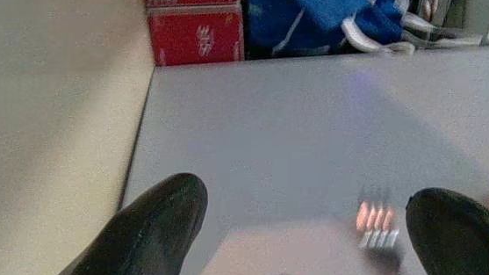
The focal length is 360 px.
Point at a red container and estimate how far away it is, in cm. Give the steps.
Position in the image: (203, 34)
Edge pixels: (194, 7), (198, 62)
Size in pixels = √((198 - 194)² + (62 - 7)²) = 55 px
Real size ≈ 9.1 cm
Depth = focal length × real size / size in pixels = 360 × 9.1 / 55 = 59.6 cm
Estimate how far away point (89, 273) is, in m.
0.060
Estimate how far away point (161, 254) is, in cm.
7.6
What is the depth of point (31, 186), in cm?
17.4
